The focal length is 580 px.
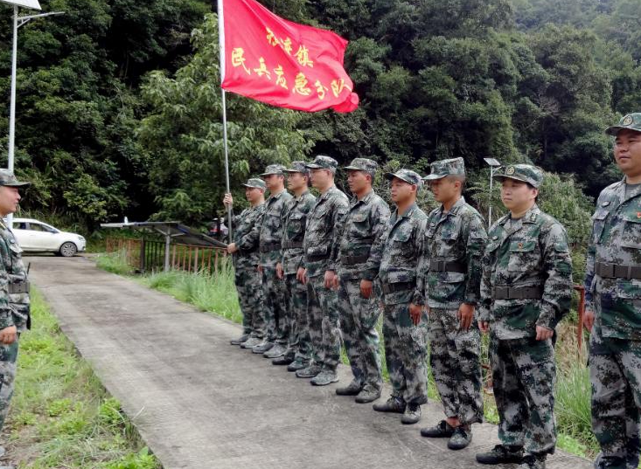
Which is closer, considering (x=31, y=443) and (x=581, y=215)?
(x=31, y=443)

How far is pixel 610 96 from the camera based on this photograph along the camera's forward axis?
37376mm

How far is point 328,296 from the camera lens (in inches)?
187

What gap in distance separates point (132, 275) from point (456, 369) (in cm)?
1132

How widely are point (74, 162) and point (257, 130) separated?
13.0m

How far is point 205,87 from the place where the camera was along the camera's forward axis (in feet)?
38.5

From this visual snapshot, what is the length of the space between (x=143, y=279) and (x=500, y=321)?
10.4 m

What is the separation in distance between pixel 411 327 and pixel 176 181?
38.6ft

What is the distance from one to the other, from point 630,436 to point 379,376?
1.97 meters

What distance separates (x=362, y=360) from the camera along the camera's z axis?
14.5 ft

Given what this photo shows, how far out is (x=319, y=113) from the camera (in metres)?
26.0

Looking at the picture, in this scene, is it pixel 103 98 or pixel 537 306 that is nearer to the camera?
pixel 537 306

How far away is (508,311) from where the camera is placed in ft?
9.99

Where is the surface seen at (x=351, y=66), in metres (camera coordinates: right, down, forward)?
(1.56, -8.54, 29.45)

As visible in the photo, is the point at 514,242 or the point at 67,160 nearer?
the point at 514,242

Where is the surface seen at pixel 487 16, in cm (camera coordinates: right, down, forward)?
(917, -1199, 3173)

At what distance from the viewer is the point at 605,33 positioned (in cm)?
5202

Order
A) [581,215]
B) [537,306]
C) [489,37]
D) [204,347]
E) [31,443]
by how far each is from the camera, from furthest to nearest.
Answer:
[489,37], [581,215], [204,347], [31,443], [537,306]

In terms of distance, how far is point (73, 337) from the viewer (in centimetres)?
633

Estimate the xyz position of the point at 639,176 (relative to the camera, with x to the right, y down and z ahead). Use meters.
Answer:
(1.46, -0.26, 2.63)

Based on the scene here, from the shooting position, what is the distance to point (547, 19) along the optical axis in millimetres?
58036

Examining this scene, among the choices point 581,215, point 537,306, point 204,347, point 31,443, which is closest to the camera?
point 537,306

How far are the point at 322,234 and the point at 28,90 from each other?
20.5m
